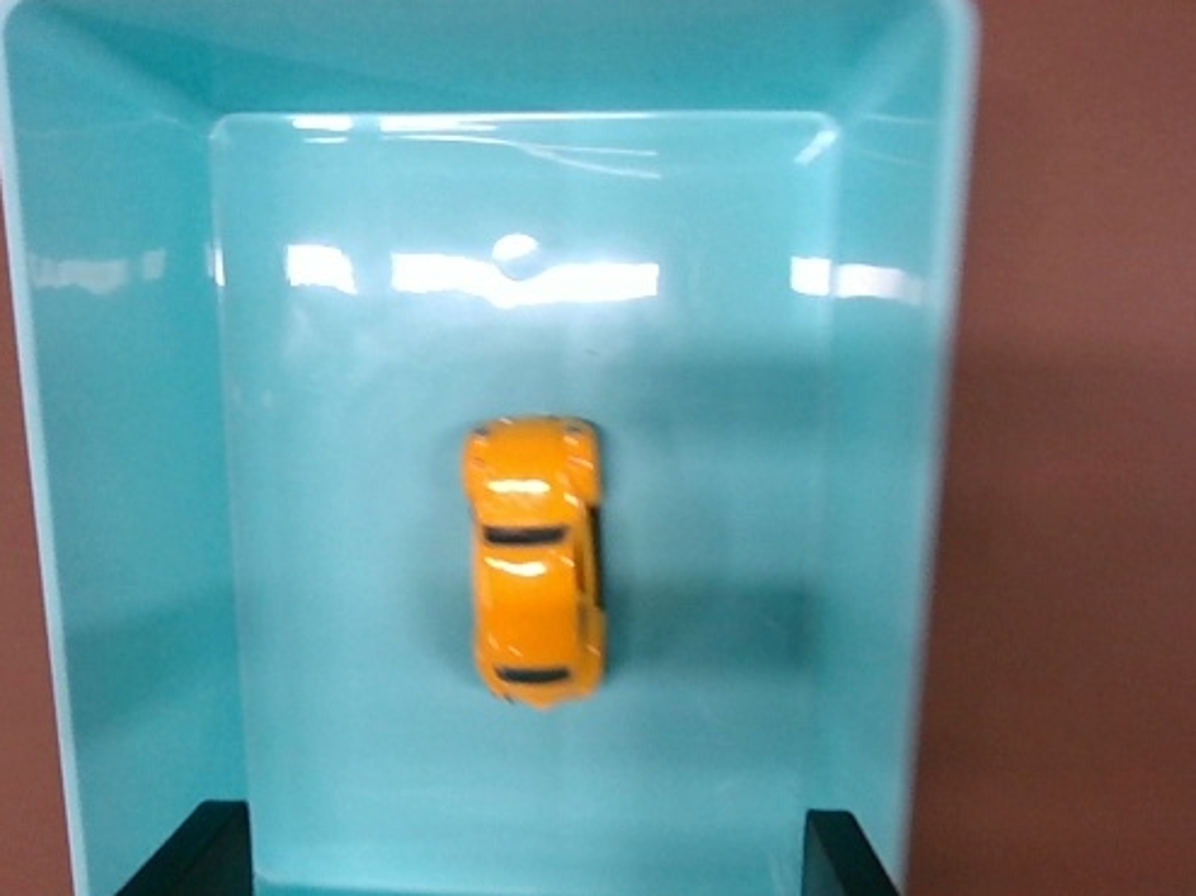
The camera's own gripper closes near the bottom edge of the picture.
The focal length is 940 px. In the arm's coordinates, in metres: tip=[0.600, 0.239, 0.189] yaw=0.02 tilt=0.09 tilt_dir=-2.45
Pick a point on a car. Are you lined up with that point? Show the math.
Car: pixel (536, 560)
Where the gripper would land: (591, 621)
Error right in the picture ≈ -0.018 m
Error up in the picture ≈ 0.023 m
Picture right, in the arm's axes = (cos(yaw), sin(yaw)) = (cos(0.02), sin(0.02)) = (1.000, 0.020)
Picture up, in the arm's axes = (-sin(yaw), cos(yaw)) = (-0.020, 1.000)
Move = error right × picture right + error up × picture up = -0.018 × (1.000, 0.020) + 0.023 × (-0.020, 1.000) = (-0.018, 0.023) m
Goal = tip + move = (0.600, 0.239) + (-0.018, 0.023) = (0.582, 0.262) m
Distance to move = √((-0.018)² + 0.023²) = 0.029 m
Lined up (within 0.02 m)? 0.029 ≥ 0.02, so no
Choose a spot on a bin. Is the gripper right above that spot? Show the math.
Bin: pixel (122, 521)
Where the gripper would land: (591, 621)
Error right in the picture ≈ -0.145 m
Error up in the picture ≈ 0.042 m
Picture right, in the arm's axes = (cos(yaw), sin(yaw)) = (cos(0.02), sin(0.02)) = (1.000, 0.020)
Picture up, in the arm's axes = (-sin(yaw), cos(yaw)) = (-0.020, 1.000)
Move = error right × picture right + error up × picture up = -0.145 × (1.000, 0.020) + 0.042 × (-0.020, 1.000) = (-0.146, 0.039) m
Goal = tip + move = (0.600, 0.239) + (-0.146, 0.039) = (0.454, 0.278) m
Distance to move = √((-0.146)² + 0.039²) = 0.151 m
Lined up (within 0.02 m)? 0.151 ≥ 0.02, so no
